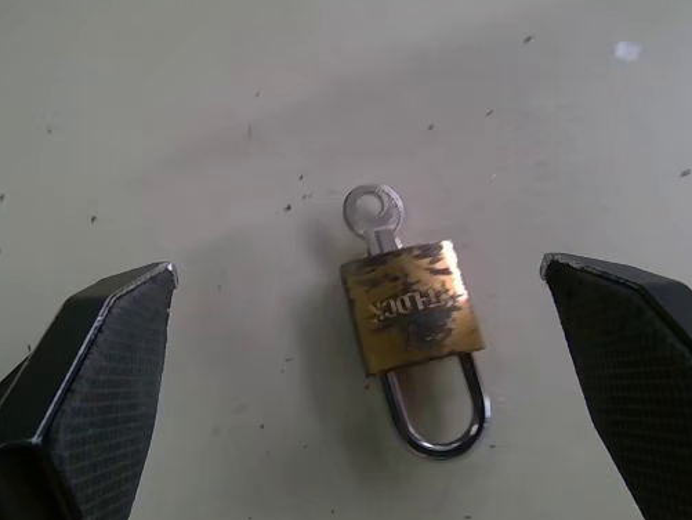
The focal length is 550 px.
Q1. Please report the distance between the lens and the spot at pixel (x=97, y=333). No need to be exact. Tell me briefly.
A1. Maybe 69 millimetres.

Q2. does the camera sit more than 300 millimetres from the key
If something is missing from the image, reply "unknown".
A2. No

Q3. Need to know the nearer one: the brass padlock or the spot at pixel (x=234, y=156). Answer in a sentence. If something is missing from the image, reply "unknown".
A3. The brass padlock is nearer.

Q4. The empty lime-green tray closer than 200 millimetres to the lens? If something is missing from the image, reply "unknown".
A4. unknown

